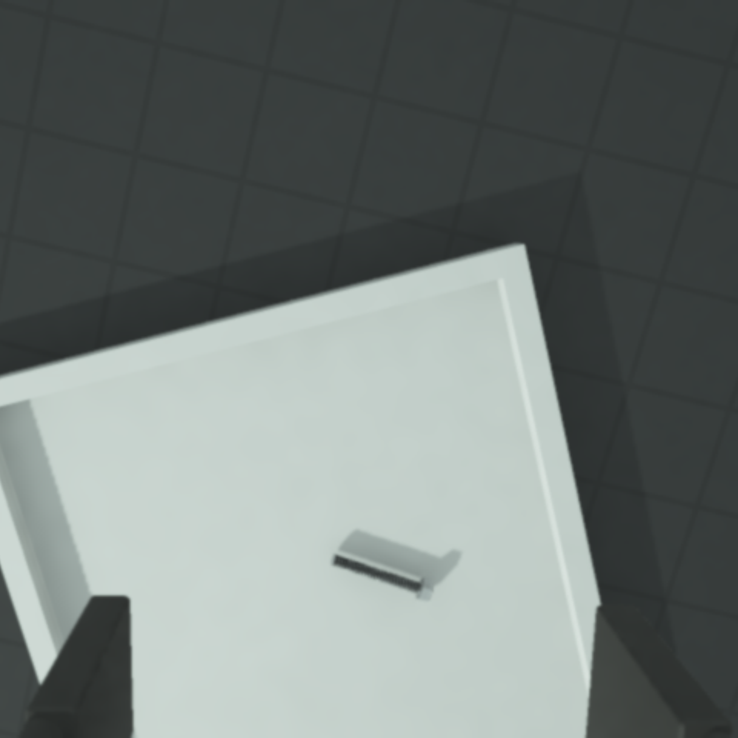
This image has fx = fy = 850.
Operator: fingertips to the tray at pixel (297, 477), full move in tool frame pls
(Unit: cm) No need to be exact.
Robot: Left 1 centimeter / up 0 centimeters / forward 11 centimeters
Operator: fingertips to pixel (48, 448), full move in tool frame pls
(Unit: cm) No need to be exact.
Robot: Left 9 centimeters / up 1 centimeter / forward 11 centimeters
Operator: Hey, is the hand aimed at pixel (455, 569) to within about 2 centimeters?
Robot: No
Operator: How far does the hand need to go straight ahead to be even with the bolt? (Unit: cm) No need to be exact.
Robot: About 10 centimeters
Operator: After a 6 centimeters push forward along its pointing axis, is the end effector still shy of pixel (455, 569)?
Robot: Yes
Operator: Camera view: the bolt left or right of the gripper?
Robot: Right
